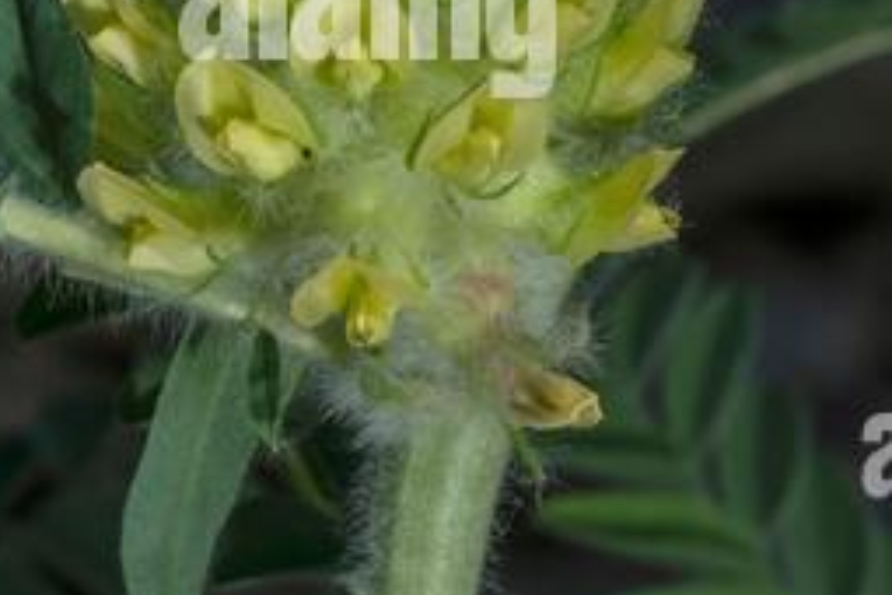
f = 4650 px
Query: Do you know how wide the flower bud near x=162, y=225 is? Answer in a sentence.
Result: To grasp the flower bud near x=162, y=225, the gripper must open about 0.3 in.
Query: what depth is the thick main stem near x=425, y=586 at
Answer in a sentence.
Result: The image puts the thick main stem near x=425, y=586 at a depth of 14.6 in.
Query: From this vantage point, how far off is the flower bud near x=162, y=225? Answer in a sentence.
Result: The distance between the lens and the flower bud near x=162, y=225 is 14.1 in.
